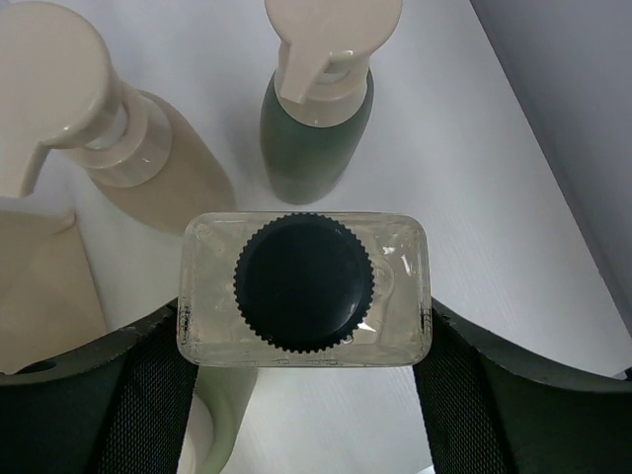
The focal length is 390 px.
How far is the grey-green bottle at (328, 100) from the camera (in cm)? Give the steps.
True size ~ 5.7 cm
Endpoints: (264, 98), (372, 103)
Size in the image = sqrt((372 - 264)**2 + (103 - 98)**2) = 108 px
Distance from the camera = focal length * true size / size in the image = 390 * 5.7 / 108 = 20.6 cm
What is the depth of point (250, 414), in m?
0.32
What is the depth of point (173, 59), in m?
0.34
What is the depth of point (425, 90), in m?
0.35
